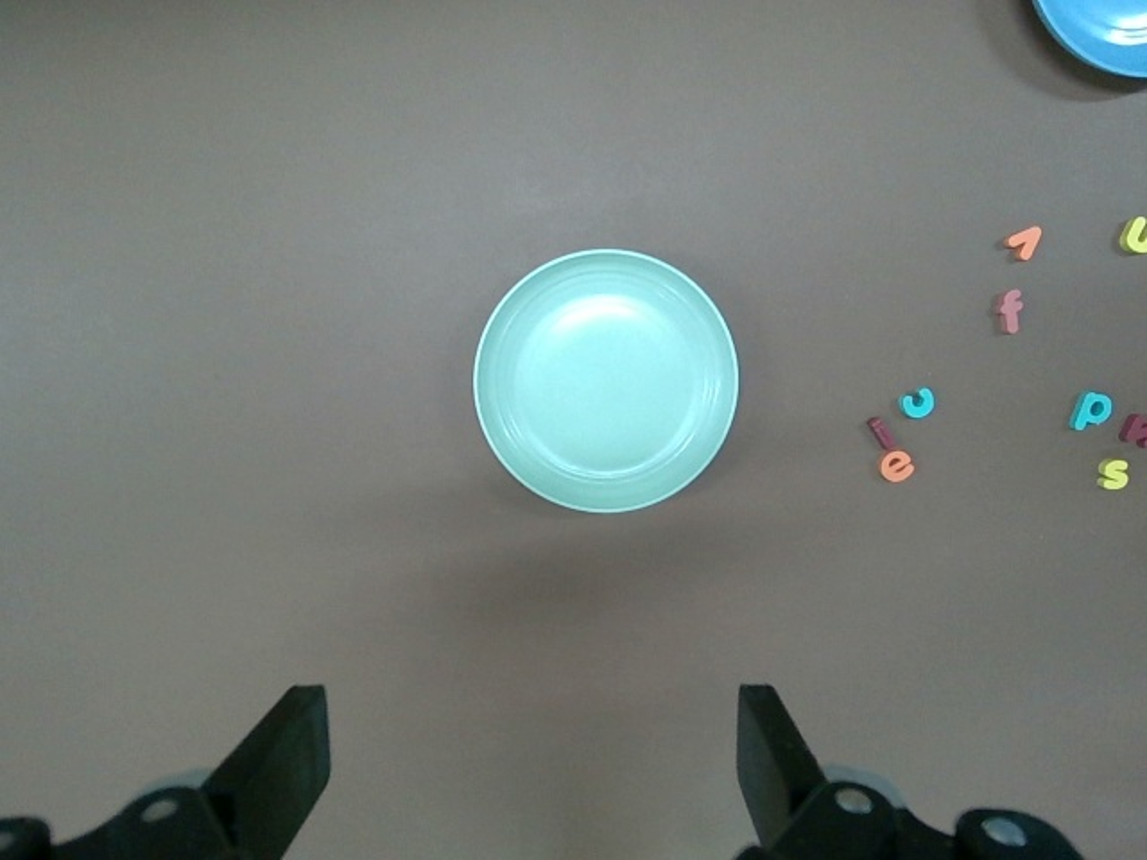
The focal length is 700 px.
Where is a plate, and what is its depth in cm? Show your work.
Location: (606, 357)
Endpoints: (474, 380), (737, 380)
Span in the image = 737 − 474 = 263 px
Real span ≈ 19.6 cm
Distance from the camera = focal length × real span / span in the image = 700 × 19.6 / 263 = 52.2 cm
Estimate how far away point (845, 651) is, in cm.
58.1
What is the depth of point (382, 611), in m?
0.568
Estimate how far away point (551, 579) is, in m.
0.566
